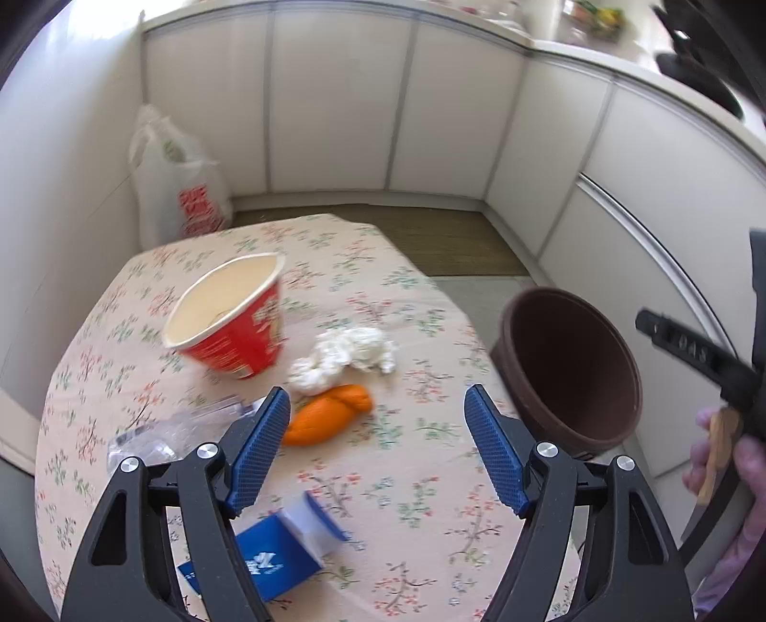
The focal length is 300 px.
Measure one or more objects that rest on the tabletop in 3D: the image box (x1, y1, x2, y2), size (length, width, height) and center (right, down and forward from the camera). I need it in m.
1. red paper bucket: [162, 253, 284, 378], [0.142, 0.082, 0.091], [-0.146, 0.013, 0.274] m
2. crumpled white tissue: [287, 327, 396, 395], [0.117, 0.058, 0.043], [-0.041, 0.049, 0.296] m

